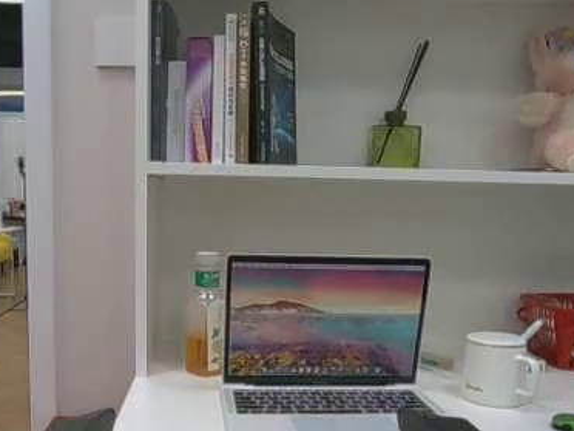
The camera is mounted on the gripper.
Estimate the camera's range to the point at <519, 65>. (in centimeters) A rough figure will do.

120 centimeters

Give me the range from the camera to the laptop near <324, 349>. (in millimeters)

875 millimeters

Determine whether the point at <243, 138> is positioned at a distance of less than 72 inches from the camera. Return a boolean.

True

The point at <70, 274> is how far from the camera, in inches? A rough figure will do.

44 inches

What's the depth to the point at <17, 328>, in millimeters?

4256 millimeters

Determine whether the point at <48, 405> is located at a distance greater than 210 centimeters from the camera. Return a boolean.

False

